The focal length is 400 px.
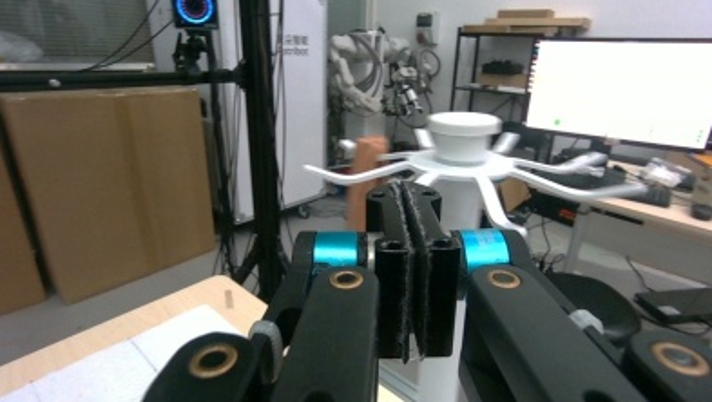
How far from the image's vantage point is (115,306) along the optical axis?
5.745 ft

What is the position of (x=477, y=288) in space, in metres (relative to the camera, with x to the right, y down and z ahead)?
(0.020, 0.014, 0.065)

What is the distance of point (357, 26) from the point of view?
11.131 ft

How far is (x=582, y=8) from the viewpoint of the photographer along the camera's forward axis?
2468mm

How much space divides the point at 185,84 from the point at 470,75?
7.978 ft

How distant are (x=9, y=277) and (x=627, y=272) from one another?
290.6 cm

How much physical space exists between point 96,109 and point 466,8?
8.461 ft

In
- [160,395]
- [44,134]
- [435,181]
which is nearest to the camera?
[160,395]

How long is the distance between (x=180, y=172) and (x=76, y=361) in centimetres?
150.5

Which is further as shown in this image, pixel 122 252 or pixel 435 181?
pixel 122 252

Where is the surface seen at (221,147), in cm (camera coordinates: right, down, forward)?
(-47.8, -19.1, 141.0)

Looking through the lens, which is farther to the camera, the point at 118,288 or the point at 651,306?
the point at 118,288

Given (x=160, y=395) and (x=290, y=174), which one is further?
(x=290, y=174)

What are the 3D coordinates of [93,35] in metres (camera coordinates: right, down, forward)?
(-1.526, -0.965, 2.285)

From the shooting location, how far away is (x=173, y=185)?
1.965m

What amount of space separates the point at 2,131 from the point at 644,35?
10.658ft

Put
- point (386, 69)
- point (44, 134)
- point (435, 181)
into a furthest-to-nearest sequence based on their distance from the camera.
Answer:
point (386, 69), point (44, 134), point (435, 181)

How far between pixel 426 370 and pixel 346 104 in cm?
296.6

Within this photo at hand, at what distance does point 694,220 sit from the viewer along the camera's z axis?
114.1cm

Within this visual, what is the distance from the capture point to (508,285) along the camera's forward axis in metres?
0.065

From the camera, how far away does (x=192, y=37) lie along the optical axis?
3.873ft

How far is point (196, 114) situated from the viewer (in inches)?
77.50

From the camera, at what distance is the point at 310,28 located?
90.78 inches
